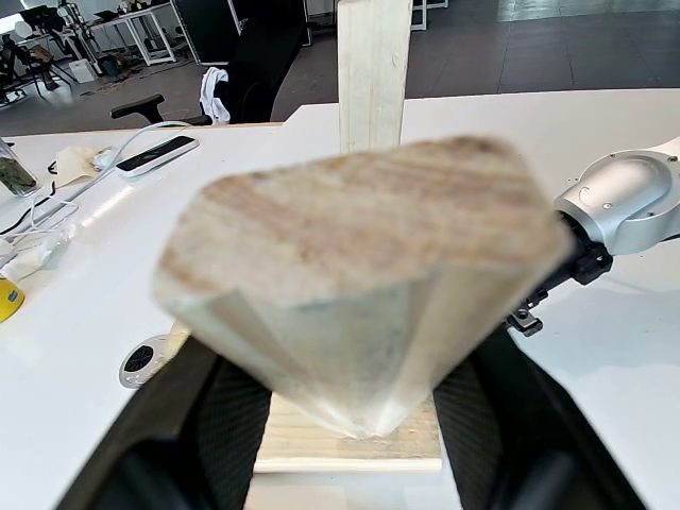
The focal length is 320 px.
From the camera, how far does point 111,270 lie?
394 mm

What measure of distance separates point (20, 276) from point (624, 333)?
0.665m

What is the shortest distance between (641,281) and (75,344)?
532 mm

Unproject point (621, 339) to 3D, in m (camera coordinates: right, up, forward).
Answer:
(0.214, -0.048, 0.250)

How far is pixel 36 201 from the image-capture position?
555 millimetres

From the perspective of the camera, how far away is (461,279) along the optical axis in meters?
0.052

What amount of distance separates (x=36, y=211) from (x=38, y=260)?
16.0 centimetres

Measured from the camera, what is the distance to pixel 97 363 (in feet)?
0.987

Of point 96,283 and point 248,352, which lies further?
point 96,283

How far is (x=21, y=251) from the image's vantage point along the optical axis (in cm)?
45.5

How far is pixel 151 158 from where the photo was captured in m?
0.588

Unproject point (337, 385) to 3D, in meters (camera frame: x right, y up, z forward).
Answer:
(-0.002, -0.023, 0.069)

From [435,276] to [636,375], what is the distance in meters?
0.273

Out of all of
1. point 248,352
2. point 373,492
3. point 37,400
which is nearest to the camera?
point 248,352

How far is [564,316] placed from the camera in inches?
10.59

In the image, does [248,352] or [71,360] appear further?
[71,360]

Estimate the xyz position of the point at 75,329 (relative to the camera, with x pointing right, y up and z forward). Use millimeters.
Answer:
(-282, -55, 336)

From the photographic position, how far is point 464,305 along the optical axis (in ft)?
0.178

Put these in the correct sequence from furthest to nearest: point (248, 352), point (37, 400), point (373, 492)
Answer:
point (37, 400)
point (373, 492)
point (248, 352)

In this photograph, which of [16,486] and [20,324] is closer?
[16,486]

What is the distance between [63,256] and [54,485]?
313mm

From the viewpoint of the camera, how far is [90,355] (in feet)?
1.014

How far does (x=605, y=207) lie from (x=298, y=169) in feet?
0.720
